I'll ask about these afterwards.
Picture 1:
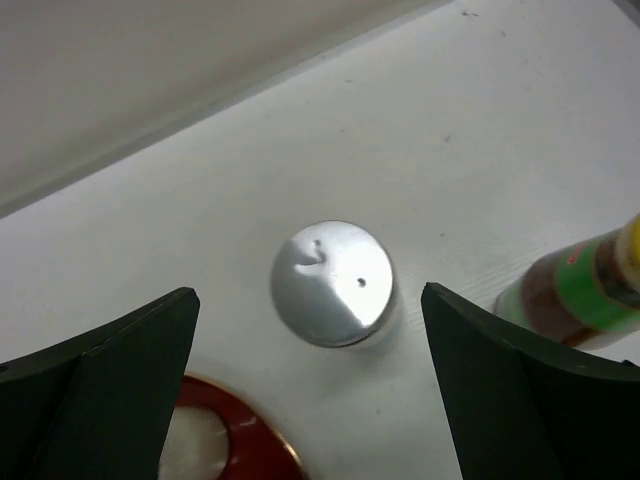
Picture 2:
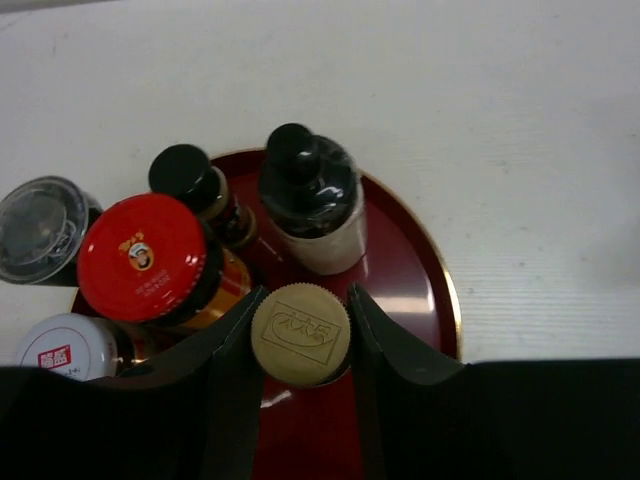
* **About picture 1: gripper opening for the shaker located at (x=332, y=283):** 55 millimetres
